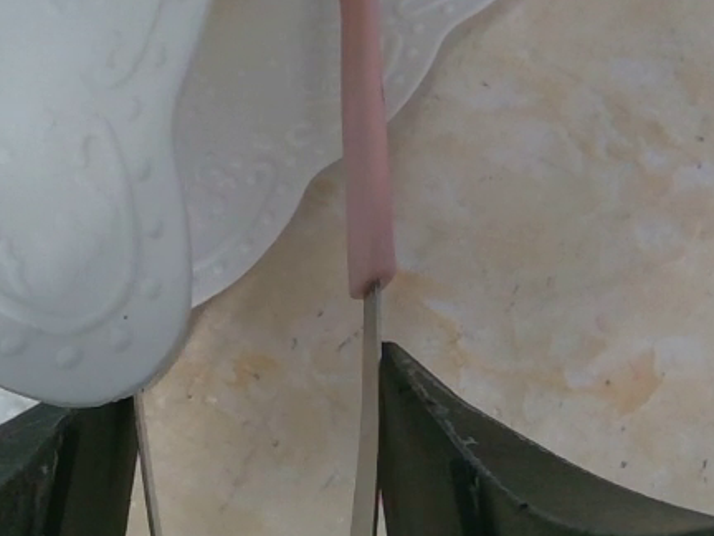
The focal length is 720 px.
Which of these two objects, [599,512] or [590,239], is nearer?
[599,512]

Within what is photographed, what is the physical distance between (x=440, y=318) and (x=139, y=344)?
0.15 m

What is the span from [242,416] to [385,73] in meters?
0.11

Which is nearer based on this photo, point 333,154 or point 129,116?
point 129,116

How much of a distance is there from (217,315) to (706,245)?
148 millimetres

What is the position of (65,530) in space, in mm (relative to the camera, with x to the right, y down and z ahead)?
(-36, 33, 86)

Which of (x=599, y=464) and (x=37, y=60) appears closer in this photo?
(x=37, y=60)

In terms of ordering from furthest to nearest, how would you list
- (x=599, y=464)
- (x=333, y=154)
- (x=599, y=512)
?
(x=599, y=464), (x=333, y=154), (x=599, y=512)

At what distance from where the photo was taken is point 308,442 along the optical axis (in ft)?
0.71

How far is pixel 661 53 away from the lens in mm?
227

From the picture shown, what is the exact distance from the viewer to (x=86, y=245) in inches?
3.23

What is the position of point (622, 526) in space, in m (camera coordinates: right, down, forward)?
(0.023, 0.023, 0.066)

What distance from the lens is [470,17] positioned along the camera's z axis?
0.22 m

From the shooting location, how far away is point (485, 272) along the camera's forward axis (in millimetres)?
221

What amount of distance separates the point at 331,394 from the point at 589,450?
3.07 inches

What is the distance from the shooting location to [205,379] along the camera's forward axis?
0.702 feet

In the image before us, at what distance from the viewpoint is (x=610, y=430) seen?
0.22 m

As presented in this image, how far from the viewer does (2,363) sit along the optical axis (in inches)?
3.08

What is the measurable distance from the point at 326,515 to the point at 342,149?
10.9 centimetres

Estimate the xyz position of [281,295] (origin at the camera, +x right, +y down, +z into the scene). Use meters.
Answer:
(-0.023, 0.008, 0.217)

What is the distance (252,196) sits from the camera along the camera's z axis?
0.20 meters

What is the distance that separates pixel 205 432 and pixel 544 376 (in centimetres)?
10.3

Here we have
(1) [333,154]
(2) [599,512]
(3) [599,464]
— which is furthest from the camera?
(3) [599,464]
